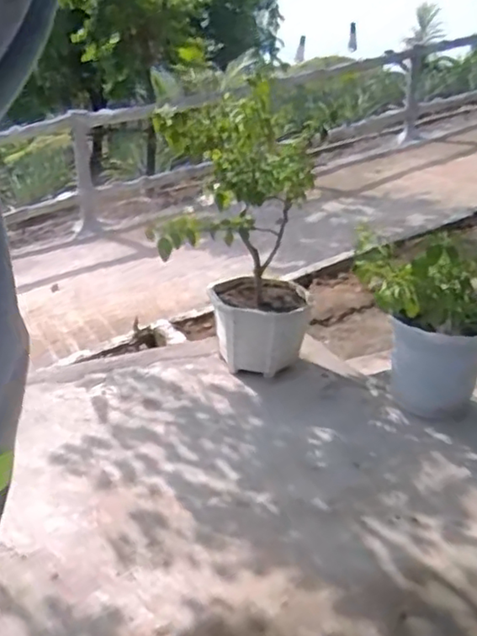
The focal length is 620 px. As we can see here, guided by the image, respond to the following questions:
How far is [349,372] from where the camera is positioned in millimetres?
1904

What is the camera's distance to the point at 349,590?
3.648ft

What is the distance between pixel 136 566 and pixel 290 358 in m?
0.809

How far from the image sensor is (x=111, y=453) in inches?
57.59

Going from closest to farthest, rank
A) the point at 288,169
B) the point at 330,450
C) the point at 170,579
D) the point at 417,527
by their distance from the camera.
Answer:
the point at 170,579 < the point at 417,527 < the point at 330,450 < the point at 288,169

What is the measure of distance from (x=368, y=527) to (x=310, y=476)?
0.641 feet

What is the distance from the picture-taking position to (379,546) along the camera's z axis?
47.62 inches

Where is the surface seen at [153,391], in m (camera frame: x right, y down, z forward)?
(-0.233, 0.204, 1.732)

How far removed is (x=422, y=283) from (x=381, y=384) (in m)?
0.339

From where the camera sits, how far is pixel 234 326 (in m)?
1.760

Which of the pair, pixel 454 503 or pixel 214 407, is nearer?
pixel 454 503

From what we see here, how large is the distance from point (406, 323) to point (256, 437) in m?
0.490

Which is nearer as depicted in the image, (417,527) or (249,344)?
(417,527)

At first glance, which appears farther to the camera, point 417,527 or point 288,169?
point 288,169

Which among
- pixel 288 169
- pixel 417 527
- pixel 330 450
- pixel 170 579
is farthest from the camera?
pixel 288 169

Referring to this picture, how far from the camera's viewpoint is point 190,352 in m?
2.011

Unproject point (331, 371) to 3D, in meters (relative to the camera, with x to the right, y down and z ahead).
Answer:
(0.284, 0.163, 1.895)

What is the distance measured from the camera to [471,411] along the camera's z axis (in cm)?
176.4

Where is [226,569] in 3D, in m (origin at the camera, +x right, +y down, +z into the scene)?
(-0.021, 0.461, 1.141)

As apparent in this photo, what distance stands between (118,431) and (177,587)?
526 mm

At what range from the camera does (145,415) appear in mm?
1629

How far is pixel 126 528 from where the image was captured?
1228 millimetres

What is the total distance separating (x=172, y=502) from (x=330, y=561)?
34.2cm
